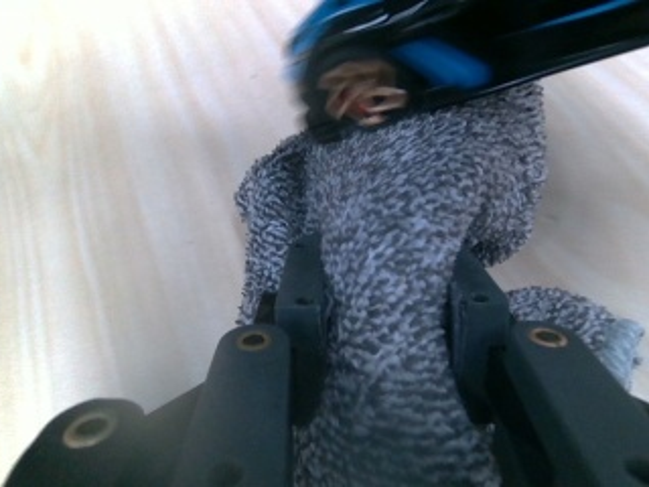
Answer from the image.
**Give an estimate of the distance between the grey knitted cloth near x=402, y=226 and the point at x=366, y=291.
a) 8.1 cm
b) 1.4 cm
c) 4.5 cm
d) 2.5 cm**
b

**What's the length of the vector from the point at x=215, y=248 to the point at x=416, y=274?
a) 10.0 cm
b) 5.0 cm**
a

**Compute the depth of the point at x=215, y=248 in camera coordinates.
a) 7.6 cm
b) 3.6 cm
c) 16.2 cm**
c

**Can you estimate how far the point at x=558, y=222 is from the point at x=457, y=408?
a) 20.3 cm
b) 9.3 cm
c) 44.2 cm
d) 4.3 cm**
b

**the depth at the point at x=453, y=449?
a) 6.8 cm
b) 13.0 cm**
a

